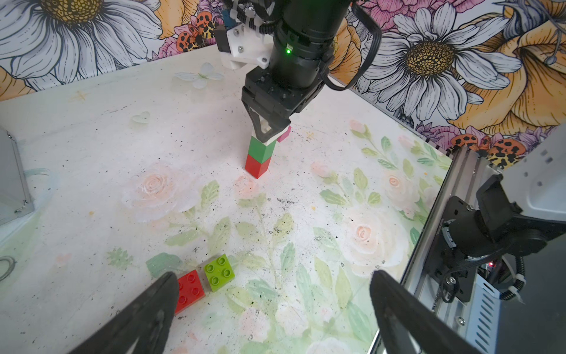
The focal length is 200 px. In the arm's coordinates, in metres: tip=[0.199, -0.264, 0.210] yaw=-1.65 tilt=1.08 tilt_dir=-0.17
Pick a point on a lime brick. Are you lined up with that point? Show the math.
Lime brick: pixel (219, 272)
Where the gripper would land if it went straight down: (250, 306)
Offset right in the image ≈ -0.044 m
Offset up in the image ≈ 0.035 m
Image right, in the arm's axes = (cos(yaw), sin(yaw)) = (cos(-1.65), sin(-1.65)) = (-0.079, -0.997)
Image up, in the arm's axes = (-sin(yaw), cos(yaw)) = (0.997, -0.079)
Move = offset right · image right + offset up · image up = -0.044 · (-0.079, -0.997) + 0.035 · (0.997, -0.079) = (0.038, 0.041) m
New position = tip + move = (0.199, -0.264) + (0.038, 0.041) = (0.237, -0.223) m
Distance to move = √(0.038² + 0.041²) = 0.056 m
Lined up (within 0.02 m)? 0.056 ≥ 0.02, so no
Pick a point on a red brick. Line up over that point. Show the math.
Red brick: pixel (189, 289)
Where the gripper would land if it went straight down: (250, 306)
Offset right in the image ≈ -0.078 m
Offset up in the image ≈ 0.016 m
Image right, in the arm's axes = (cos(yaw), sin(yaw)) = (cos(-1.65), sin(-1.65)) = (-0.079, -0.997)
Image up, in the arm's axes = (-sin(yaw), cos(yaw)) = (0.997, -0.079)
Move = offset right · image right + offset up · image up = -0.078 · (-0.079, -0.997) + 0.016 · (0.997, -0.079) = (0.022, 0.077) m
New position = tip + move = (0.199, -0.264) + (0.022, 0.077) = (0.221, -0.187) m
Distance to move = √(0.022² + 0.077²) = 0.080 m
Lined up already (within 0.02 m)? 0.080 ≥ 0.02, so no
